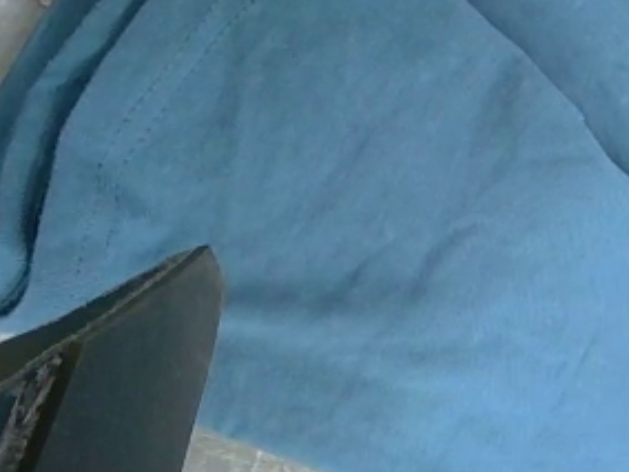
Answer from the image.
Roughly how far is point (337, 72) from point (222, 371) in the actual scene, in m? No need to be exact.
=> roughly 0.08 metres
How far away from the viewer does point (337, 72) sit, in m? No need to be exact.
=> Depth: 0.21 metres.
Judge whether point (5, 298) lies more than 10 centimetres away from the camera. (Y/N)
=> Y
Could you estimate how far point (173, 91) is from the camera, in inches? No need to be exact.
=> I'd say 8 inches.
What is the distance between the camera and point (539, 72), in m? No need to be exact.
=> It's 0.21 metres away.
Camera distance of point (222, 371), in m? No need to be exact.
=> The depth is 0.24 metres.
